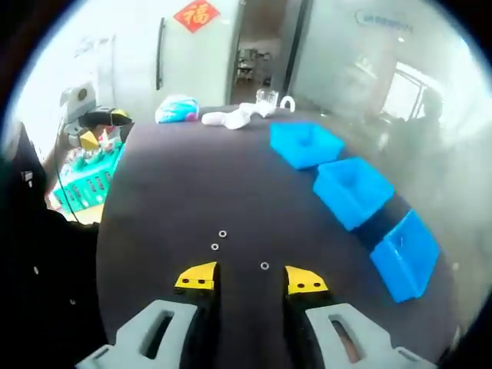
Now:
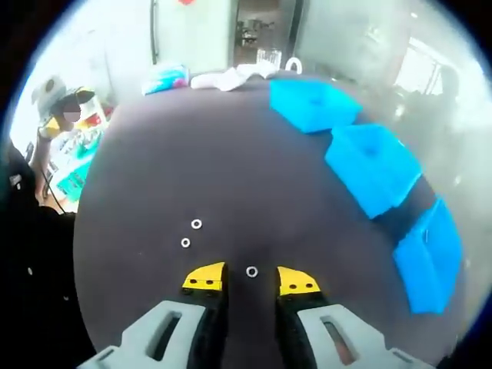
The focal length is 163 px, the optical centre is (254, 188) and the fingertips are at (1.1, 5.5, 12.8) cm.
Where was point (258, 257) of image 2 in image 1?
[267, 258]
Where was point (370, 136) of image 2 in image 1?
[349, 170]
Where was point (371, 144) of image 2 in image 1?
[350, 176]
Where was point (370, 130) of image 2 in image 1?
[349, 164]
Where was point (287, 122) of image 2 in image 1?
[283, 160]
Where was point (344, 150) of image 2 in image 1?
[328, 183]
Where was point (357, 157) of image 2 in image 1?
[335, 187]
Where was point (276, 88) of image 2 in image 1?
[275, 129]
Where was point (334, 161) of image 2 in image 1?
[320, 191]
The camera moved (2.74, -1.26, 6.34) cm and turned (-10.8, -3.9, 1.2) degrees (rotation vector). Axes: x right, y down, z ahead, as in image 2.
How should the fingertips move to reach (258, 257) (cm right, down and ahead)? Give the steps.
Match in image 1: (267, 258)
Lens distortion: small
With the camera's turn undone = (267, 258) rotated by (10.8, 3.9, -1.2) degrees = (278, 224)
Parallax in y = 224 - 257 = -33 px
Pixels from centre = 224 - 188 = 36 px
Depth = (focal length · move down - pixels from centre · move ahead) / parallax = (163 · (-1.26) - 36 · 6.34) / (-33) = (-205.38 - 228.24) / (-33) = -433.62 / (-33) = 13.1 cm
Right of the camera ≈ 0.3 cm
Down from the camera ≈ 5.9 cm
Offset = (right, down, depth) - fingertips = (0.3, 5.9, 13.1) - (1.1, 5.5, 12.8) = (-0.8, 0.4, 0.3) cm
Would closing now pinch that exact spot? yes
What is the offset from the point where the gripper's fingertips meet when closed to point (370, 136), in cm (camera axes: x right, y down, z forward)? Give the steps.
Match in image 1: (349, 170)
Lens distortion: too large to triangulate
Depth by eye ≈ 21.7 cm
Right of the camera ≈ 20.0 cm
Down from the camera ≈ -9.0 cm
Offset = (right, down, depth) - fingertips = (20.0, -9.0, 21.7) - (1.1, 5.5, 12.8) = (18.9, -14.5, 8.9) cm
Would closing now pinch that exact spot? no
